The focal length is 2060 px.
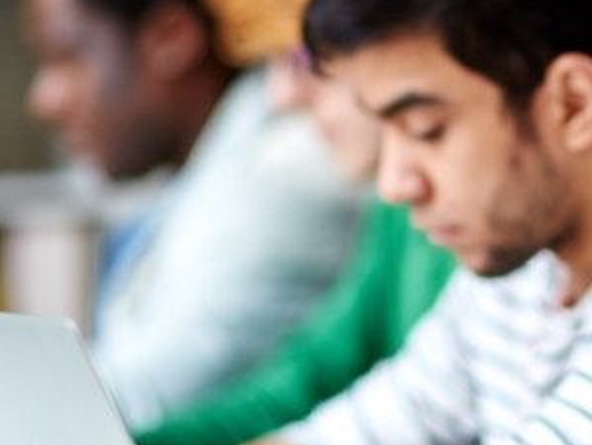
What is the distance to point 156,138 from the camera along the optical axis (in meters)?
3.04

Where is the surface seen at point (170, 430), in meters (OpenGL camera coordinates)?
(-0.13, -0.22, -2.23)

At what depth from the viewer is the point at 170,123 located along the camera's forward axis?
119 inches

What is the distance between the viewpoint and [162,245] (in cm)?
274

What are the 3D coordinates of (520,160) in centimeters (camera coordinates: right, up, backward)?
(17, 5, -156)

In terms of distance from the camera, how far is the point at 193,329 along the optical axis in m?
2.58

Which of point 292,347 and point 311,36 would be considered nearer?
point 311,36

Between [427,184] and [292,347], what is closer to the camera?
[427,184]

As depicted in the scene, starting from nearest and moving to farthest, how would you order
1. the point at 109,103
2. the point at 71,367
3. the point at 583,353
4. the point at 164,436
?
1. the point at 71,367
2. the point at 583,353
3. the point at 164,436
4. the point at 109,103

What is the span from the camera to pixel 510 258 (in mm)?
1585

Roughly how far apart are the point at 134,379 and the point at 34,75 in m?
1.05

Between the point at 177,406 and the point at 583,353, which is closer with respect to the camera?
the point at 583,353

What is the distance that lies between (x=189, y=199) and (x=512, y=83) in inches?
47.3

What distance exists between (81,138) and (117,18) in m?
0.21

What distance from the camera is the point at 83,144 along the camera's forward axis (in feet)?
10.1

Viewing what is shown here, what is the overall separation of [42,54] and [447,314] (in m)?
1.36

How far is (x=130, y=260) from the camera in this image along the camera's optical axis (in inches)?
116

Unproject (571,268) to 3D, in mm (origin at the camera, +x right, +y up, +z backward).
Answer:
(218, -37, -1627)

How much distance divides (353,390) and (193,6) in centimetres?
114

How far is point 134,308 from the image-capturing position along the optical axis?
2.77 m

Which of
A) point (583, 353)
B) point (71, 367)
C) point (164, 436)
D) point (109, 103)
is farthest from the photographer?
point (109, 103)

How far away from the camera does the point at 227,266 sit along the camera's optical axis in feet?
8.50
